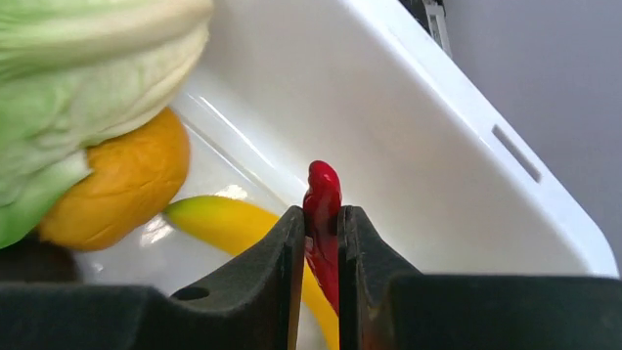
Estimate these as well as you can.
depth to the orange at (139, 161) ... 206mm
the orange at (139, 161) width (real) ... 46mm
